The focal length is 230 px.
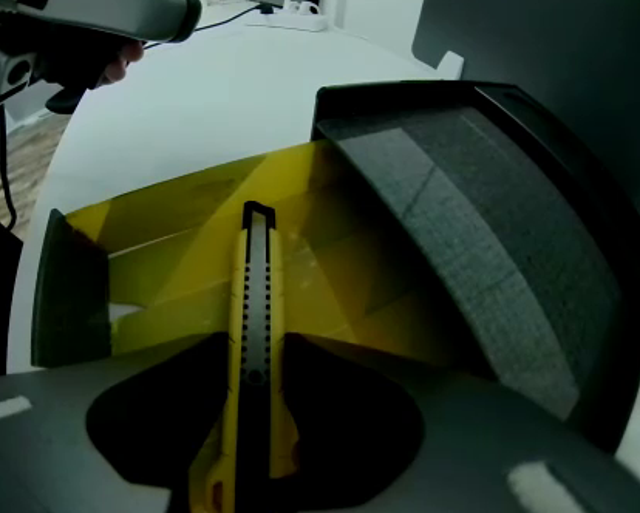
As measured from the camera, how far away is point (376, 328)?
13.2 centimetres

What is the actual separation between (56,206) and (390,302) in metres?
0.28

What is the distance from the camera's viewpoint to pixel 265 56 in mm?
294

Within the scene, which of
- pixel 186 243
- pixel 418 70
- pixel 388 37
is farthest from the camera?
pixel 388 37

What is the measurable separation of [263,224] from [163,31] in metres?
0.11

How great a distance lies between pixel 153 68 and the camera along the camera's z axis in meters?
0.25

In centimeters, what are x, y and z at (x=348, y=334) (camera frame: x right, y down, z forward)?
(1.6, 4.2, 12.8)

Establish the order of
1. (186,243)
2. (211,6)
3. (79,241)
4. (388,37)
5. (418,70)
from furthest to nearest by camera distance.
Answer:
(211,6)
(388,37)
(418,70)
(186,243)
(79,241)

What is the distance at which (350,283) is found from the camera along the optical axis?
14.0 cm

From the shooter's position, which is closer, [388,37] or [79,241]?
[79,241]

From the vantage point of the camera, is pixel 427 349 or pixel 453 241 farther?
pixel 427 349

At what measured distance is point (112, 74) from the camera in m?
0.07

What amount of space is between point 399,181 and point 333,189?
6.9 centimetres

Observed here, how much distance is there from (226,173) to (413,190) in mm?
93

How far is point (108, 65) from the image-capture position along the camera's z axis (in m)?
0.07

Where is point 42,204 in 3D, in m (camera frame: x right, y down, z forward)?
(-0.249, -0.039, 0.114)

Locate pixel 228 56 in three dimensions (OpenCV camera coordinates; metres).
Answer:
(-0.137, -0.338, 0.285)

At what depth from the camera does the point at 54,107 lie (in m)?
0.60

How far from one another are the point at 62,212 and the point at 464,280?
0.892ft

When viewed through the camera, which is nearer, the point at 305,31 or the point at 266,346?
the point at 266,346

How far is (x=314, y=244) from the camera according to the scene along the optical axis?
147mm

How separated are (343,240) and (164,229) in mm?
115

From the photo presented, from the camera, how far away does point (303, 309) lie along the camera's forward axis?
129 mm
